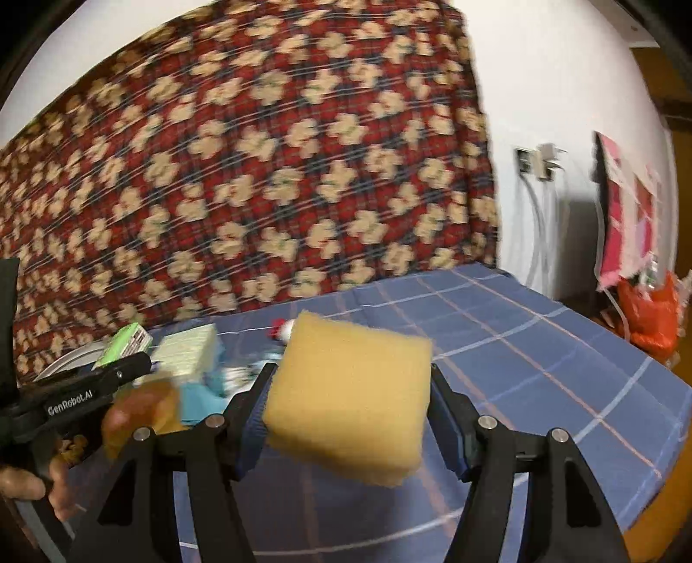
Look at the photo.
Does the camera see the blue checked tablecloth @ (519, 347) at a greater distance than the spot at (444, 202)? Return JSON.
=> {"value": false}
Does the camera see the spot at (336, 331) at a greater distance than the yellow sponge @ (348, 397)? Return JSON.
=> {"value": true}
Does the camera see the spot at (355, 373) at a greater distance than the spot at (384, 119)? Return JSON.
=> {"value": false}
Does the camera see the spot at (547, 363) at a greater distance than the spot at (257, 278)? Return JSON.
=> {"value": false}
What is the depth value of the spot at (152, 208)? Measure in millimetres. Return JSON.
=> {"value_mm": 421}
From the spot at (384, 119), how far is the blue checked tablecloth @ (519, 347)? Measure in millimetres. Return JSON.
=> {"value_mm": 494}
